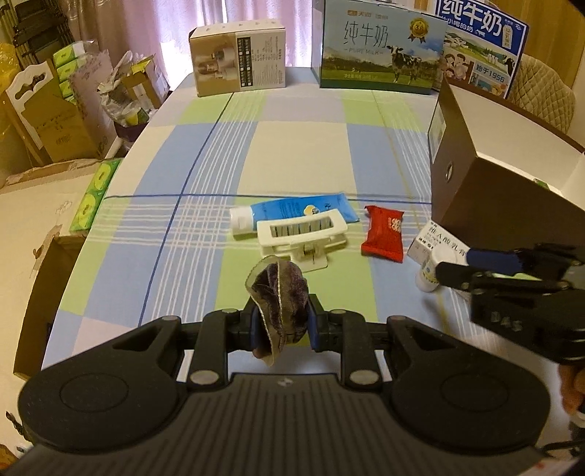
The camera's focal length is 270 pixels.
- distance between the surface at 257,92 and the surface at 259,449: 55.9 centimeters.
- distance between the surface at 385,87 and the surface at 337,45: 14.7 centimeters.
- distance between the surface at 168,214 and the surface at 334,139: 25.9 centimeters.
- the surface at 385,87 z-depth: 50.6 centimeters.
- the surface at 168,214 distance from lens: 30.5 centimeters.
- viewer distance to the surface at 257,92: 49.3 centimeters.
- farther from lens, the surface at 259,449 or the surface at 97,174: The surface at 97,174.
